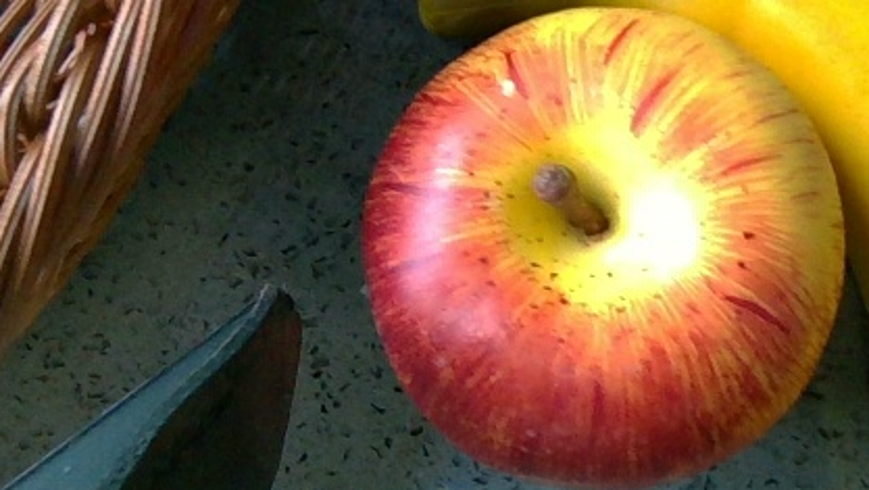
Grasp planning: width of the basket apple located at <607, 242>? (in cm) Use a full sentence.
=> The basket apple located at <607, 242> is roughly 6.7 centimeters across.
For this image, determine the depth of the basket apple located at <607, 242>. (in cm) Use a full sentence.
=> The camera sees the basket apple located at <607, 242> at a depth of 11.7 centimeters.
